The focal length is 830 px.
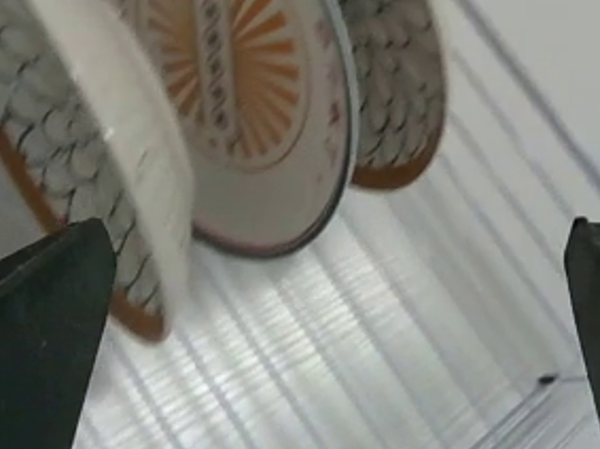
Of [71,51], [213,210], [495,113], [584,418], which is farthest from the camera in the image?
[495,113]

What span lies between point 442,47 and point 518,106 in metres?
0.264

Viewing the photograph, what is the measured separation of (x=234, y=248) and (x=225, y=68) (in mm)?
93

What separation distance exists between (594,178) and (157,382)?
336mm

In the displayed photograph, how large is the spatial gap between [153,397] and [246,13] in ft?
0.677

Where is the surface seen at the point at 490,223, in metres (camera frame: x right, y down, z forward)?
(0.127, -0.001, 0.549)

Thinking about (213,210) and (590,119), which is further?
(590,119)

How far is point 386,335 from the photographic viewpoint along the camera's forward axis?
50.2cm

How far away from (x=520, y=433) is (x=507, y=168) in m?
0.177

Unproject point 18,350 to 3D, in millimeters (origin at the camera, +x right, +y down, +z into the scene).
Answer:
(-37, 16, 116)

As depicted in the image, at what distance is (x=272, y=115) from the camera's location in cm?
39.2

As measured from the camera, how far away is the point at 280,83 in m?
0.381

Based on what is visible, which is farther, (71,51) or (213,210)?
(213,210)

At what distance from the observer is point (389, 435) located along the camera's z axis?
1.583ft

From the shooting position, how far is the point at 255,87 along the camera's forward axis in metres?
0.395

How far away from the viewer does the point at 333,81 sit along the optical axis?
348mm

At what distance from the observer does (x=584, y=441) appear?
518mm

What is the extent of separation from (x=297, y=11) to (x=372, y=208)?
0.198m

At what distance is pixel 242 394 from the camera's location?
1.529 feet

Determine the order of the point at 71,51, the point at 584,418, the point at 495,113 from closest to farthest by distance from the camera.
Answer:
the point at 71,51 < the point at 584,418 < the point at 495,113

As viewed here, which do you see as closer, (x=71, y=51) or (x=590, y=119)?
(x=71, y=51)

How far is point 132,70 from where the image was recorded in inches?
11.57

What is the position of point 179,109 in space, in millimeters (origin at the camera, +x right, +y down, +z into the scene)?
(-63, -61, 439)
